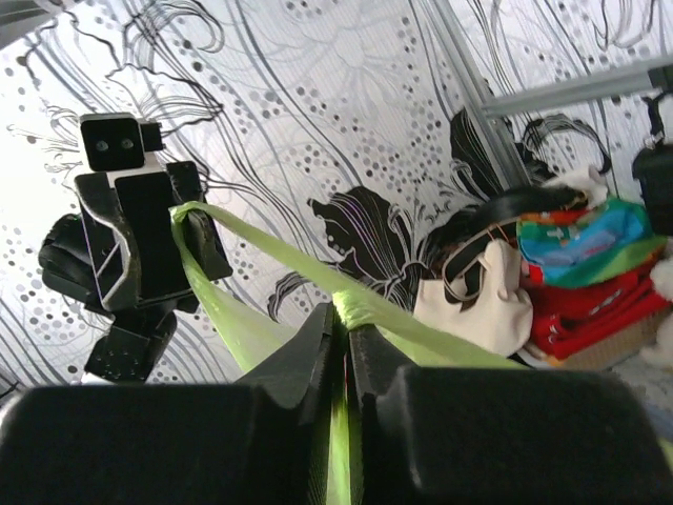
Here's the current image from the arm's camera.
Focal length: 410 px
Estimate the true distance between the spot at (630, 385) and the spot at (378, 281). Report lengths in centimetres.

48.3

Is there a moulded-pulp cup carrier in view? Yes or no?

no

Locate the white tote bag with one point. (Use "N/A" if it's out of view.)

(478, 295)

